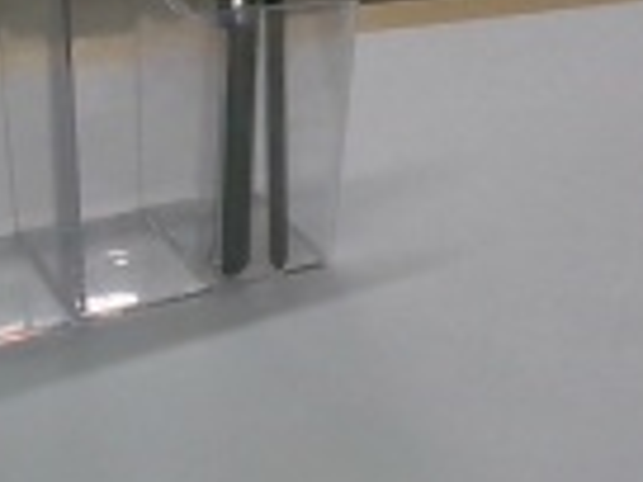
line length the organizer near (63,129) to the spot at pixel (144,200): 32 mm
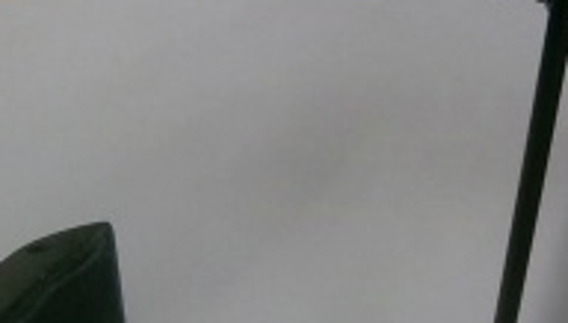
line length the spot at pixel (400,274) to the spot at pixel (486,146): 118 mm
